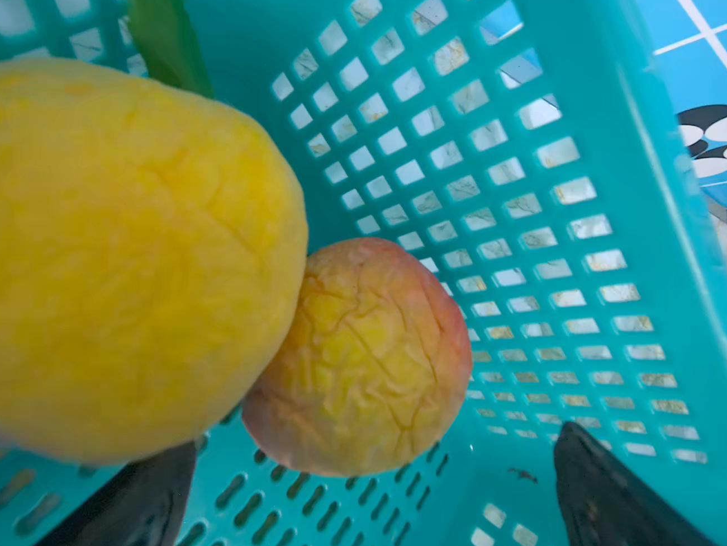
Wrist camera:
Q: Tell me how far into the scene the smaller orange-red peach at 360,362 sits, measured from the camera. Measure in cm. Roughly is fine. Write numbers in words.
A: Nine centimetres
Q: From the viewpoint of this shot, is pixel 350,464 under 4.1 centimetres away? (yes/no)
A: No
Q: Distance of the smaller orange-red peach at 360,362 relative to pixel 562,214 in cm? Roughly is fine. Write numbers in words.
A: Seven centimetres
